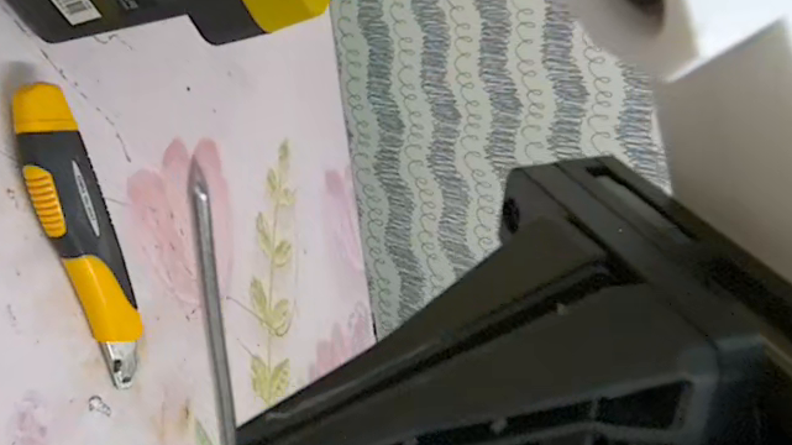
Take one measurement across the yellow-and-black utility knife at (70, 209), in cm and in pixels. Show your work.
True size ≈ 15.6 cm
Endpoints: (25, 87), (132, 377)
Size in the image = √((132 − 25)² + (377 − 87)²) = 309 px
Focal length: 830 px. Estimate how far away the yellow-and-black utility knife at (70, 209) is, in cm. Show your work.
Depth = focal length × true size / size in the image = 830 × 15.6 / 309 = 41.9 cm
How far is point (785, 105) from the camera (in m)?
0.12
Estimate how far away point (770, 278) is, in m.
0.15
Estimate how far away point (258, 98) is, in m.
0.61
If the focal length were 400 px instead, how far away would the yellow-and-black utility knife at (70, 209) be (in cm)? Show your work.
Depth = focal length × true size / size in the image = 400 × 15.6 / 309 = 20.2 cm
